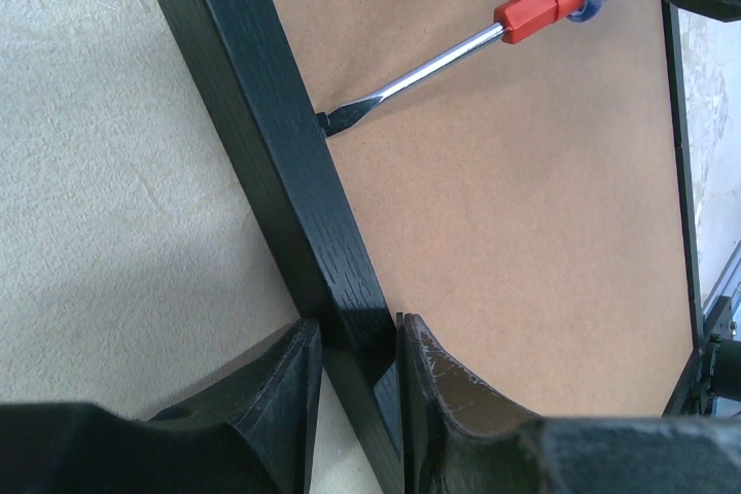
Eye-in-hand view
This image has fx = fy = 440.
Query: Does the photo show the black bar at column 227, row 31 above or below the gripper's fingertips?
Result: above
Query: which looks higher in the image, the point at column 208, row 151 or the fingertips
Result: the point at column 208, row 151
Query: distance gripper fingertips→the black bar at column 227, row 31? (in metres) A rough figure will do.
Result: 0.09 metres
